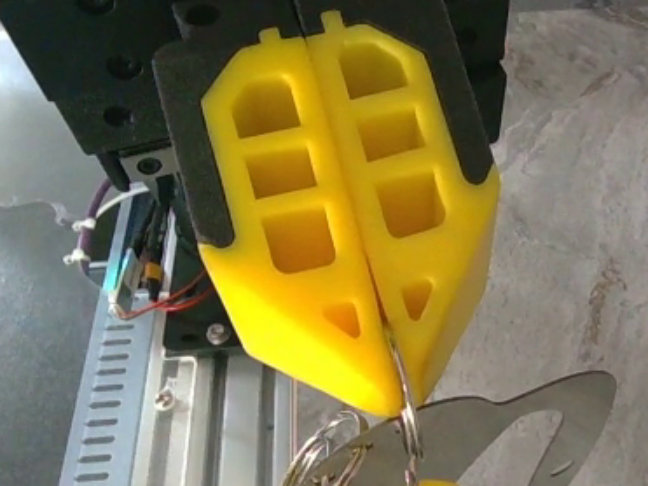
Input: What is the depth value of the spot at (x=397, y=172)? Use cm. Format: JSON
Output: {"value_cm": 11}
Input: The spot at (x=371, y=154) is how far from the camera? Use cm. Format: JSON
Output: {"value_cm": 12}
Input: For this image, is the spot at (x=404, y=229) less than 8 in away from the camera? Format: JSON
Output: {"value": true}
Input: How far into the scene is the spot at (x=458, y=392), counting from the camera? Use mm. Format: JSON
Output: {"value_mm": 401}
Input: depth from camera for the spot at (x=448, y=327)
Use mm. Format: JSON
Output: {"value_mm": 108}
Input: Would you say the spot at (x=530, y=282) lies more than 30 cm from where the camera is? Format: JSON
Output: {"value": true}
